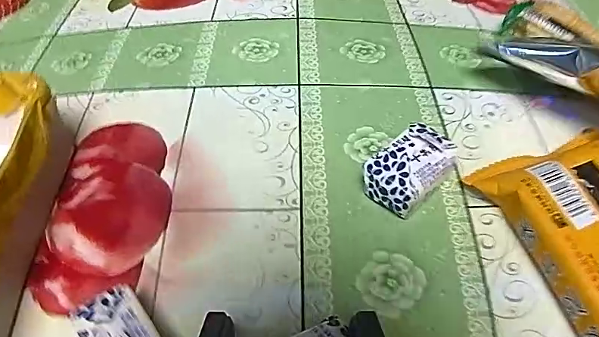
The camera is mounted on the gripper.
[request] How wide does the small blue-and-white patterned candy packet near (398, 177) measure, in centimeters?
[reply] 2.1 centimeters
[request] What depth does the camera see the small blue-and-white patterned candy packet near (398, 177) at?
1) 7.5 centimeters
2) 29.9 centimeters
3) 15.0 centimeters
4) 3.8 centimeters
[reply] 3) 15.0 centimeters
